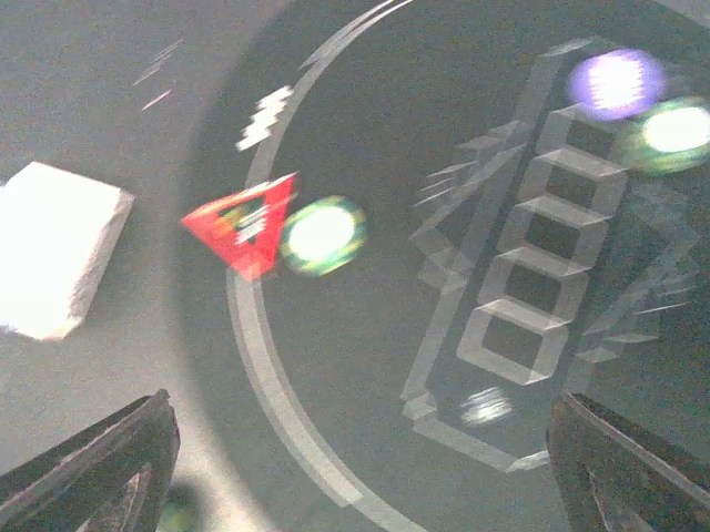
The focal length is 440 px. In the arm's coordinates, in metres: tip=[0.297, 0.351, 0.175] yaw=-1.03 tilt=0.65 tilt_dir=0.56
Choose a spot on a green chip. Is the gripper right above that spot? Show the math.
Green chip: at (323, 235)
Going straight down, the gripper lands at: (366, 377)
Gap right in the image ≈ -0.024 m
Gap up in the image ≈ 0.084 m
Image right, in the arm's axes = (cos(yaw), sin(yaw)) = (cos(-1.03), sin(-1.03)) = (0.515, -0.857)
Image up, in the arm's axes = (-sin(yaw), cos(yaw)) = (0.857, 0.515)
Move = gap right * image right + gap up * image up = -0.024 * (0.515, -0.857) + 0.084 * (0.857, 0.515) = (0.060, 0.064) m
Target = tip + move = (0.297, 0.351) + (0.060, 0.064) = (0.357, 0.415) m
Distance to move = sqrt(0.060^2 + 0.064^2) = 0.088 m
Lined up (within 0.02 m)? 0.088 >= 0.02, so no
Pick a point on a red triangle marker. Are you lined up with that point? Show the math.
Red triangle marker: at (244, 222)
Going straight down, the gripper lands at: (366, 377)
Gap right in the image ≈ -0.074 m
Gap up in the image ≈ 0.095 m
Image right, in the arm's axes = (cos(yaw), sin(yaw)) = (cos(-1.03), sin(-1.03)) = (0.515, -0.857)
Image up, in the arm's axes = (-sin(yaw), cos(yaw)) = (0.857, 0.515)
Move = gap right * image right + gap up * image up = -0.074 * (0.515, -0.857) + 0.095 * (0.857, 0.515) = (0.043, 0.112) m
Target = tip + move = (0.297, 0.351) + (0.043, 0.112) = (0.340, 0.463) m
Distance to move = sqrt(0.043^2 + 0.112^2) = 0.120 m
Lined up (within 0.02 m)? 0.120 >= 0.02, so no
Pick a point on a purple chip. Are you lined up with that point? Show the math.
Purple chip: at (617, 81)
Going straight down, the gripper lands at: (366, 377)
Gap right in the image ≈ 0.166 m
Gap up in the image ≈ 0.187 m
Image right, in the arm's axes = (cos(yaw), sin(yaw)) = (cos(-1.03), sin(-1.03)) = (0.515, -0.857)
Image up, in the arm's axes = (-sin(yaw), cos(yaw)) = (0.857, 0.515)
Move = gap right * image right + gap up * image up = 0.166 * (0.515, -0.857) + 0.187 * (0.857, 0.515) = (0.246, -0.046) m
Target = tip + move = (0.297, 0.351) + (0.246, -0.046) = (0.543, 0.305) m
Distance to move = sqrt(0.246^2 + (-0.046)^2) = 0.250 m
Lined up (within 0.02 m)? 0.250 >= 0.02, so no
